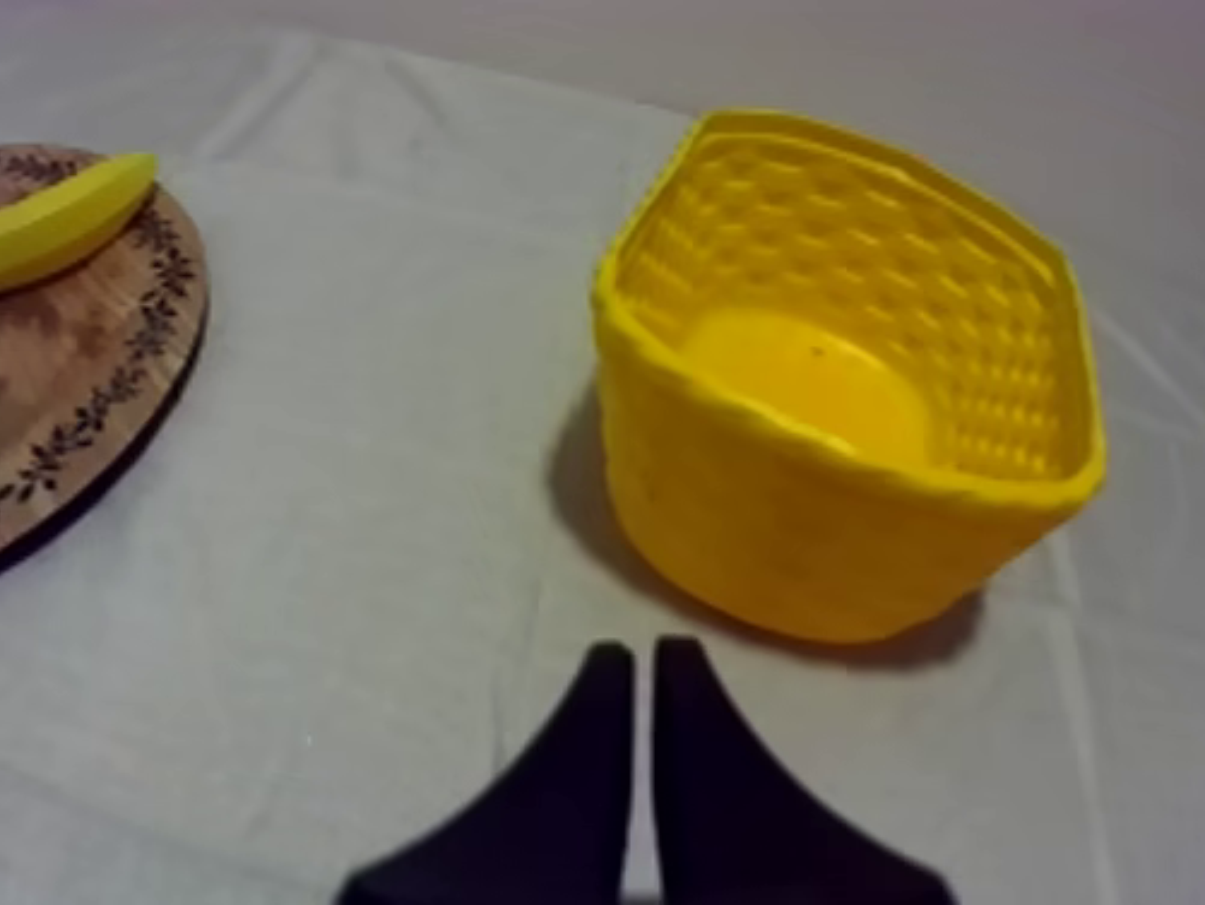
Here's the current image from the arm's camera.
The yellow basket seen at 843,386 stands 102 millimetres high.
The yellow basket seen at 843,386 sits 445 millimetres from the camera.
